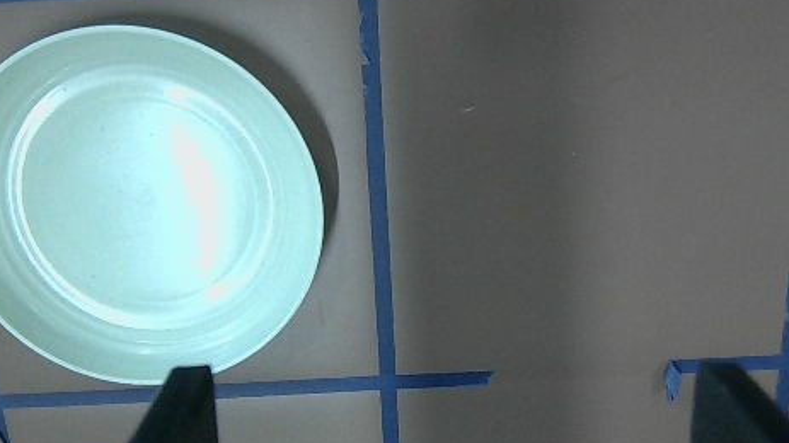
If I add a logo on one half, which half keeps it off the plate at column 133, row 191, right or left? -> right
Would turning the camera right swing it toward or away from the plate at column 133, row 191? -> away from
